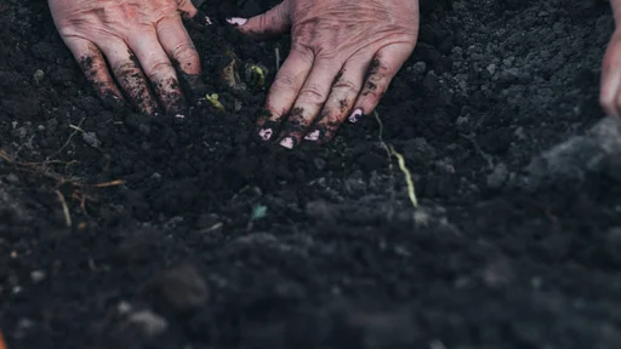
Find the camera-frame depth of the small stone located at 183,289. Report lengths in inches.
32.8 inches
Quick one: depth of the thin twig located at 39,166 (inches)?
41.4 inches
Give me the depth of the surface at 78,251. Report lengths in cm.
91.8 centimeters
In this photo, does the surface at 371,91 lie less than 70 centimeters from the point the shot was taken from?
no
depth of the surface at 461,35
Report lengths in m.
1.191 meters
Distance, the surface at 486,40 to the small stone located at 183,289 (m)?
0.474 meters
